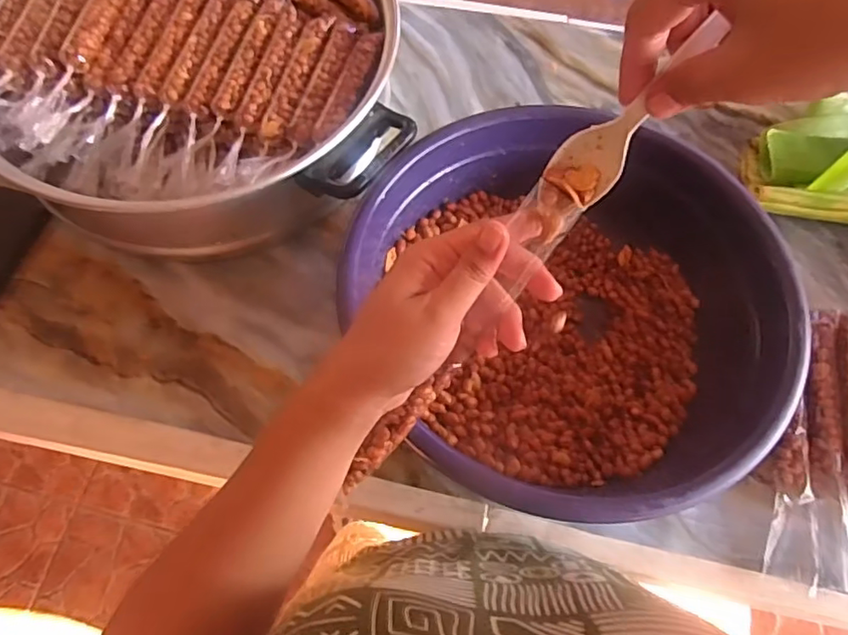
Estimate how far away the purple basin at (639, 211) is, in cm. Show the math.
Edge pixels: (338, 314), (808, 314)
True size ≈ 39.3 cm
Size in pixels = 808 - 338 = 470 px
Focal length ≈ 580 px
Depth = focal length * true size / size in pixels = 580 * 39.3 / 470 = 48.5 cm
